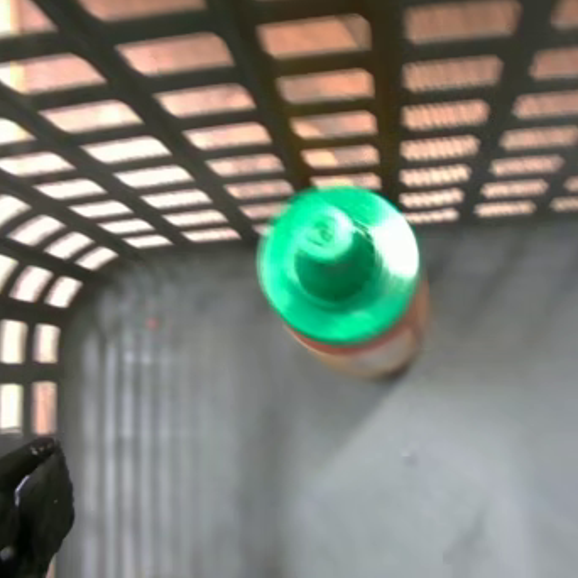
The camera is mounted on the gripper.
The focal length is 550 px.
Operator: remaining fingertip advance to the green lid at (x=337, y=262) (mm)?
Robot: About 72 mm along the axis.
